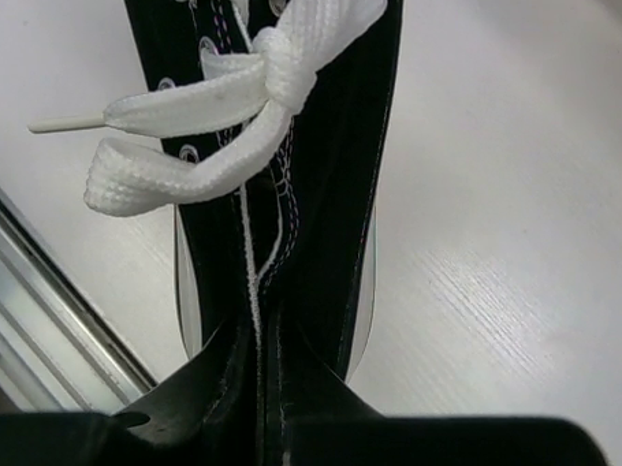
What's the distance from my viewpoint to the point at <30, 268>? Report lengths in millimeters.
429 millimeters
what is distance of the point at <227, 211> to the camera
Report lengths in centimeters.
12.7 centimeters
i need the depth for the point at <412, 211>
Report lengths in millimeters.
414 millimeters
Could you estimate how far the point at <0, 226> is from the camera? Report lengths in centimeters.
42.9 centimeters
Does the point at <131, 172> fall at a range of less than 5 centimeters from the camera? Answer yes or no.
no
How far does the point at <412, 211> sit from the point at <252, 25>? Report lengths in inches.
12.5 inches
